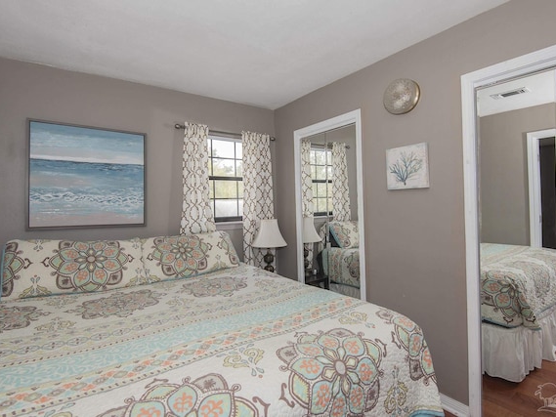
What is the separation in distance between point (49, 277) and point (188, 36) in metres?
1.86

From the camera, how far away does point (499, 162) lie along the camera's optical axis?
5.91 feet

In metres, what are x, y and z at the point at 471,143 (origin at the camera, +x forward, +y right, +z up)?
(1.87, 1.22, 0.41)

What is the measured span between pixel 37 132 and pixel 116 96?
0.69m

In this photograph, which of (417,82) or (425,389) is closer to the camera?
(425,389)

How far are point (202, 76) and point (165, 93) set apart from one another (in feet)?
1.60

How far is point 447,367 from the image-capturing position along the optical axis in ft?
6.64

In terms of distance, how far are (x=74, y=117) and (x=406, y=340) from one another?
9.50ft

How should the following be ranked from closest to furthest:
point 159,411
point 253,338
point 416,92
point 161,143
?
point 159,411 → point 253,338 → point 416,92 → point 161,143

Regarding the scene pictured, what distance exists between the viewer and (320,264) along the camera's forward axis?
3.06 m

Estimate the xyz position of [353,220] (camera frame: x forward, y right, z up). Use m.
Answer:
(2.69, 0.68, -0.11)

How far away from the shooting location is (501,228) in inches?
71.0

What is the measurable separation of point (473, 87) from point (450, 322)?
1.54 metres

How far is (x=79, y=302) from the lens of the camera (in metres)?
1.81

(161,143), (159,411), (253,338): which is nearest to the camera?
(159,411)

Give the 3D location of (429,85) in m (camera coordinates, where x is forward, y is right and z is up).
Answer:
(2.08, 1.06, 0.86)

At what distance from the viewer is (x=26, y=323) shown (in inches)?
58.3

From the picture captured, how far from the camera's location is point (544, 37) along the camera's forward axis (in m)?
1.60

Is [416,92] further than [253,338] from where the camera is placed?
Yes

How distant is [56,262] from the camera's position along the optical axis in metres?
2.01

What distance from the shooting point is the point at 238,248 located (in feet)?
11.0

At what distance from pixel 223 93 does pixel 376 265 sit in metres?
2.25

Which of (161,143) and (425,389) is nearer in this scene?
(425,389)
